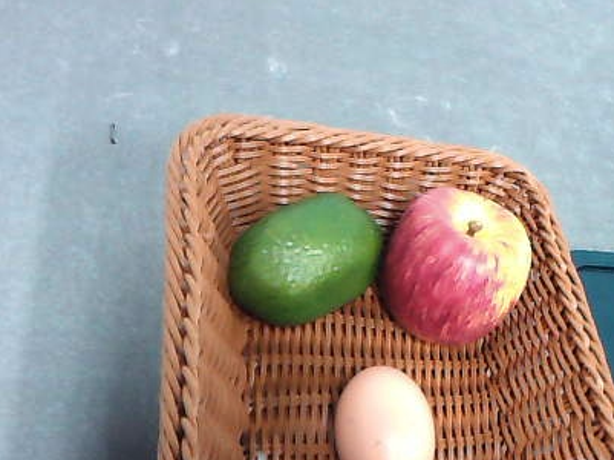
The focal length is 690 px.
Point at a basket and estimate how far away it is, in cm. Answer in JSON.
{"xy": [524, 400], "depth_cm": 34.9}
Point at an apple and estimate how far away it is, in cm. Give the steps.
Pixel: (457, 262)
Opposite edges: (420, 335), (488, 200)
Apparent size = sqrt((488 - 420)**2 + (335 - 200)**2) = 151 px
Real size ~ 7.5 cm
Depth = focal length * real size / apparent size = 690 * 7.5 / 151 = 34.3 cm
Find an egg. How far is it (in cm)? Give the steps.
Pixel: (385, 423)
Opposite edges: (336, 434), (434, 434)
Apparent size = 434 - 336 = 98 px
Real size ~ 4.2 cm
Depth = focal length * real size / apparent size = 690 * 4.2 / 98 = 29.6 cm
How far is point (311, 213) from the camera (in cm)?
31.7
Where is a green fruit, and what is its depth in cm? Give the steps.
Pixel: (307, 258)
Opposite edges: (235, 298), (375, 221)
Apparent size = sqrt((375 - 235)**2 + (298 - 221)**2) = 160 px
Real size ~ 7.5 cm
Depth = focal length * real size / apparent size = 690 * 7.5 / 160 = 32.3 cm
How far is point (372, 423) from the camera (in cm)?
29.3
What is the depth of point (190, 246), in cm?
29.1
